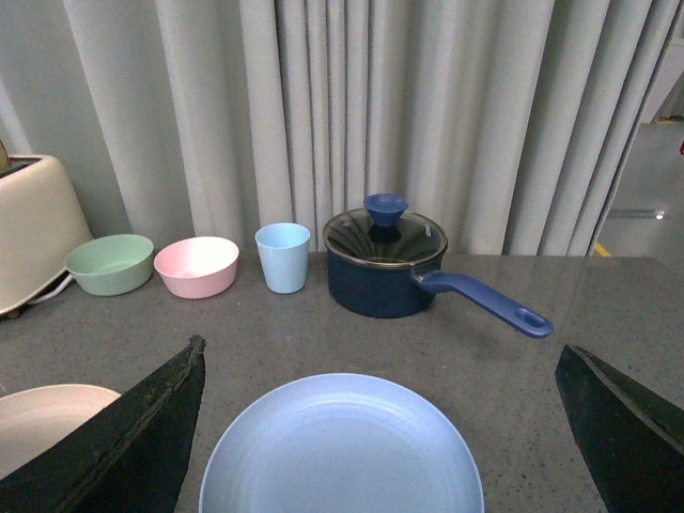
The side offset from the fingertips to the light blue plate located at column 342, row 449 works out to 9 mm left.
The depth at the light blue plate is 385 mm.
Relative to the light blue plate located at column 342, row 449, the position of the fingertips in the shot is higher.
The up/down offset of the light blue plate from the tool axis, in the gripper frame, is 271 mm down.
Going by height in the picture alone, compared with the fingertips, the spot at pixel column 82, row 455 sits lower.
